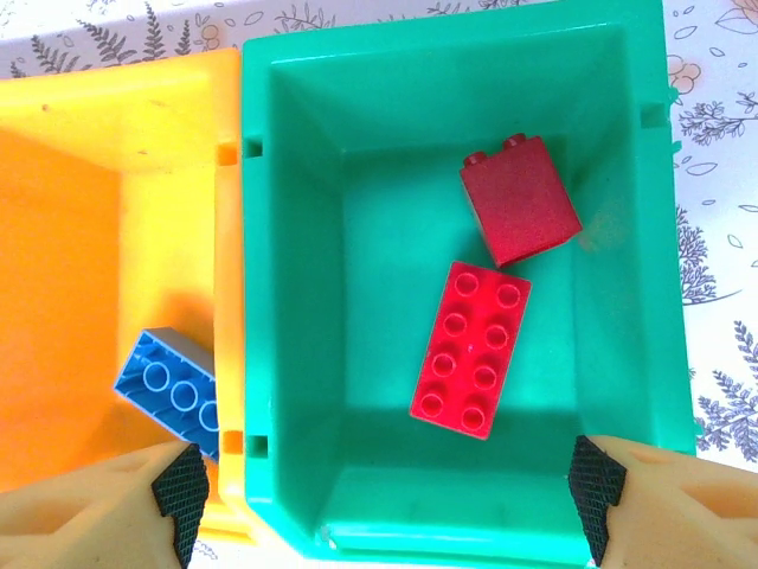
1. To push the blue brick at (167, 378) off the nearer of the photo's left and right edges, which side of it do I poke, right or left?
Right
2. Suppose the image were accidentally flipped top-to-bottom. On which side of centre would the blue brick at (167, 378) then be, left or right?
Left
